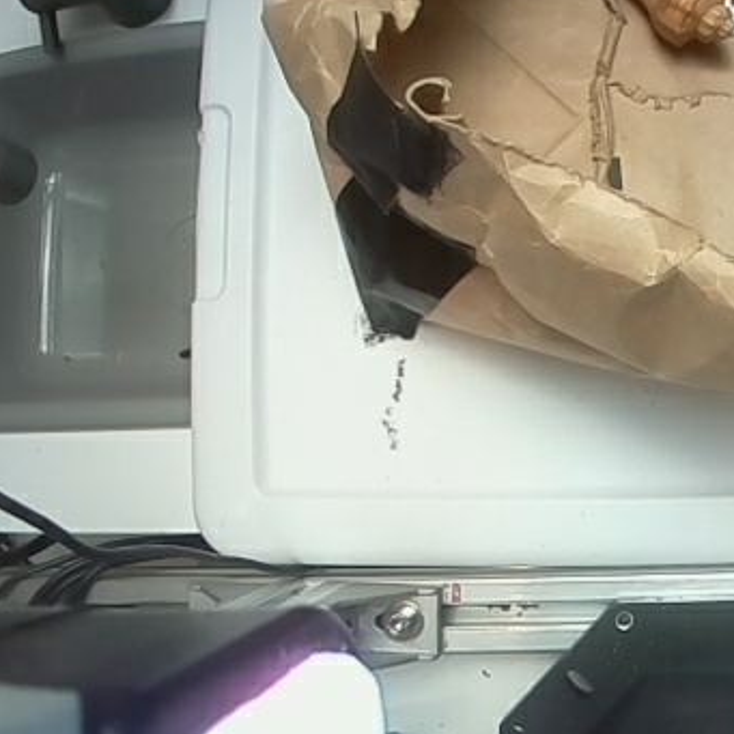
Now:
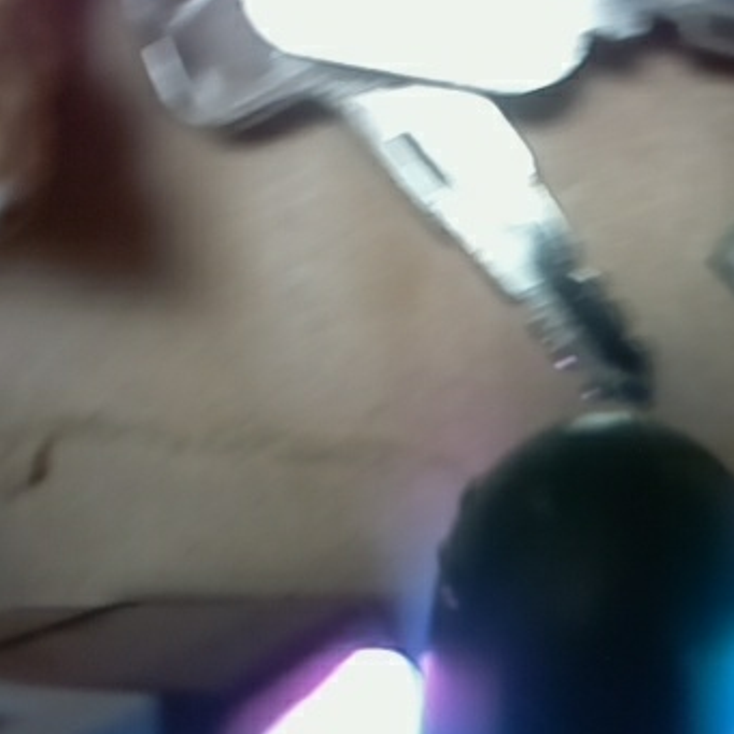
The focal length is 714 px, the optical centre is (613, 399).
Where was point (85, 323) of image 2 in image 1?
[710, 71]
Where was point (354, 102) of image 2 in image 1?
out of view
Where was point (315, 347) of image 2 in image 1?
out of view
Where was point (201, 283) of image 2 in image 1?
out of view
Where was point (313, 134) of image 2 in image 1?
out of view
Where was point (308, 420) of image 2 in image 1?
out of view
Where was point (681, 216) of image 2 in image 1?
out of view
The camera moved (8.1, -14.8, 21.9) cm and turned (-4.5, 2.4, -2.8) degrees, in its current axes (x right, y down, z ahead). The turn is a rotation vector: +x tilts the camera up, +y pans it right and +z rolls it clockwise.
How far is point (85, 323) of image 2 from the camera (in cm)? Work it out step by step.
In image 1: (710, 71)
Lens distortion: too large to triangulate
Depth ≈ 5.9 cm
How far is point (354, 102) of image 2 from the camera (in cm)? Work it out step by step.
In image 1: out of view, so can't triangulate
Depth ≈ 5.8 cm
